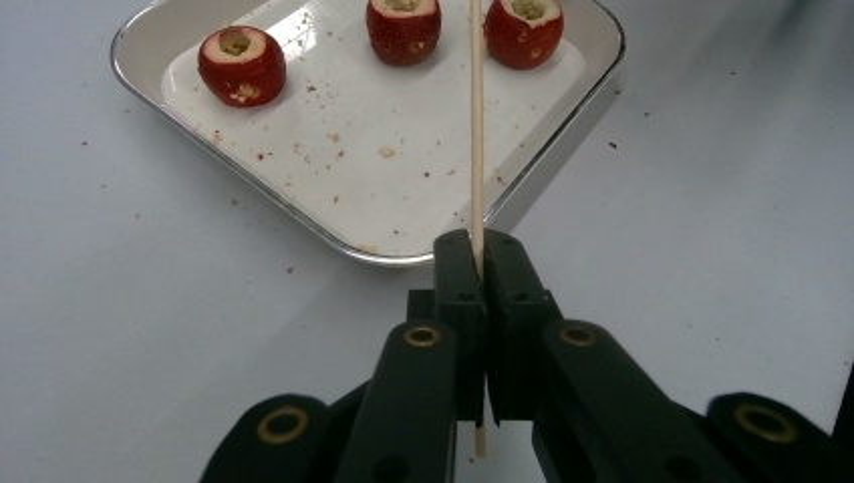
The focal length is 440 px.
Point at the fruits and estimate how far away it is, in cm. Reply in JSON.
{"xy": [403, 27], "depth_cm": 15.9}
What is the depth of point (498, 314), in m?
0.074
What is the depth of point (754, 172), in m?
0.164
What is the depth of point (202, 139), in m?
0.133
